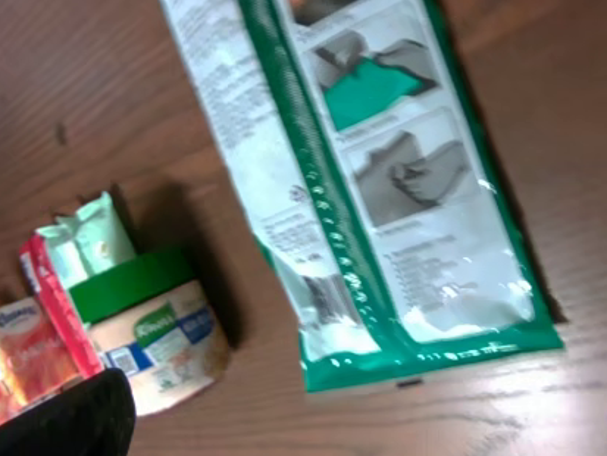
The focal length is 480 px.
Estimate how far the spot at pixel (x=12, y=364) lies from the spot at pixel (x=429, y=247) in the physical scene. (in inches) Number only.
12.8
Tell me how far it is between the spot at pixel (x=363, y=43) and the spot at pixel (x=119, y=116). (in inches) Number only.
7.0
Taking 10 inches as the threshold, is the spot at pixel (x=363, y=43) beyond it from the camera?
No.
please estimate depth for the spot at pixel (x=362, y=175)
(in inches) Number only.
8.7
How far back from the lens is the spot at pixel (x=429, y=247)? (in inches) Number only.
8.4
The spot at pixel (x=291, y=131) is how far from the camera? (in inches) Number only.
9.2
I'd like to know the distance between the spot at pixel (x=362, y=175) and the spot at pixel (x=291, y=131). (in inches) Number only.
1.6
